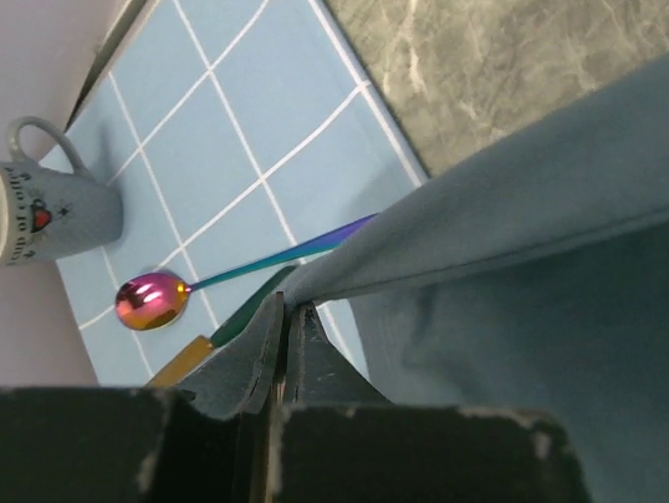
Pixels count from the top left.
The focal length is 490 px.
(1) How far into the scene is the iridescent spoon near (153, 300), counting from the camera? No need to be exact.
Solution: 32 cm
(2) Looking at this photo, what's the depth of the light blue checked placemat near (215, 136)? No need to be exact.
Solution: 31 cm
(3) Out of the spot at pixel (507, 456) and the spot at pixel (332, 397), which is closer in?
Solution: The spot at pixel (507, 456)
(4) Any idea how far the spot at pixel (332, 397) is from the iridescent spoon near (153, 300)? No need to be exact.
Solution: 27 cm
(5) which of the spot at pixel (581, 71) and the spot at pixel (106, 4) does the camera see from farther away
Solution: The spot at pixel (106, 4)
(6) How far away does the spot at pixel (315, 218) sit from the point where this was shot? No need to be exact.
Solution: 27 cm
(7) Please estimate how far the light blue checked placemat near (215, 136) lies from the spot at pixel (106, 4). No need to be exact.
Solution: 16 cm
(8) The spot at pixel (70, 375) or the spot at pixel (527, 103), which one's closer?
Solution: The spot at pixel (527, 103)
